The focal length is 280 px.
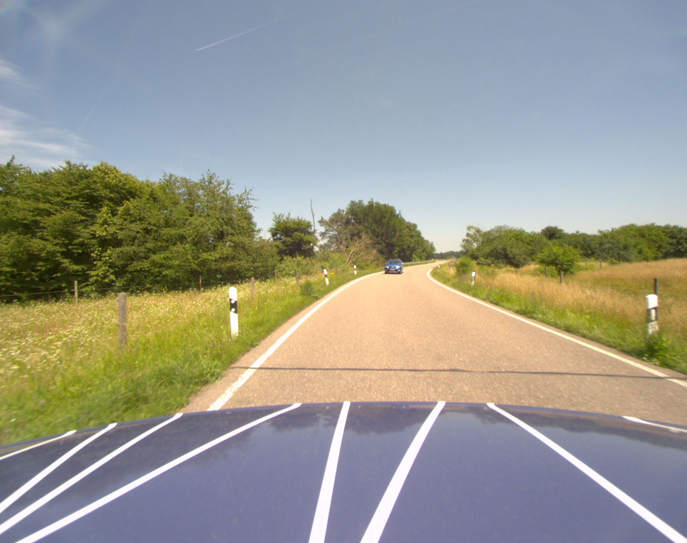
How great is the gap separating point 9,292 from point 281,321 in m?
21.4

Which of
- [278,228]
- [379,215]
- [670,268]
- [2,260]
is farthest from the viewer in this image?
[379,215]

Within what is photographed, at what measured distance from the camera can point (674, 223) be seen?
199 ft

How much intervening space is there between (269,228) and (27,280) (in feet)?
69.7

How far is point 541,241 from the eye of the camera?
68.8 m

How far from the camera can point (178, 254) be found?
20.0 metres

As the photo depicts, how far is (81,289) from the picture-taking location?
18397 millimetres

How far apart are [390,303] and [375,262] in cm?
3196

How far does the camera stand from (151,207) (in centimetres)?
2157

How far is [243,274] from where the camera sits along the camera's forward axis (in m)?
24.7

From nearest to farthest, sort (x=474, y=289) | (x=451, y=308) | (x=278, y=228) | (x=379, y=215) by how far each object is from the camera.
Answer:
(x=451, y=308), (x=474, y=289), (x=278, y=228), (x=379, y=215)

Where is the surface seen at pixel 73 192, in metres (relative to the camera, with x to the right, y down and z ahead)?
(-19.38, -5.71, 20.21)

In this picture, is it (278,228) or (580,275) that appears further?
(278,228)

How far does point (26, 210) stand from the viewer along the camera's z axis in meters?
17.6

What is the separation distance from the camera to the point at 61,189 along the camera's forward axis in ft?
60.2

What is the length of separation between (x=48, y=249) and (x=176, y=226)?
7.13m

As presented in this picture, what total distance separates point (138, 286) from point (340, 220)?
3481 centimetres

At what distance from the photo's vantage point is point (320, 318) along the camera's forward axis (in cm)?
765

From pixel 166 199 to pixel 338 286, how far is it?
16.2 metres

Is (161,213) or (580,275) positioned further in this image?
(580,275)

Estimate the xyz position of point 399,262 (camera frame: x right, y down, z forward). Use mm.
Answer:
(6197, -945, 30429)

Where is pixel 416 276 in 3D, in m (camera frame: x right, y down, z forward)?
(5.99, 0.36, 22.80)
